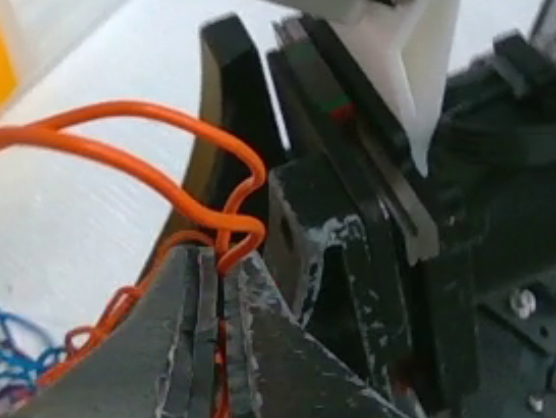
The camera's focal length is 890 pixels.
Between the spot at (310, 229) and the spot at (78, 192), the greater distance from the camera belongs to the spot at (78, 192).
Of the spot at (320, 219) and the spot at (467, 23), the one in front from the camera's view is the spot at (320, 219).
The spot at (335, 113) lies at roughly 20 cm from the camera.
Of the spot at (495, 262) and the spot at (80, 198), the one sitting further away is the spot at (80, 198).
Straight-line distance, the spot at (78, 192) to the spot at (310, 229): 24 cm.
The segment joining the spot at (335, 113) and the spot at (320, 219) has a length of 3 cm.
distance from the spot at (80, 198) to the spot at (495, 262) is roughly 25 cm
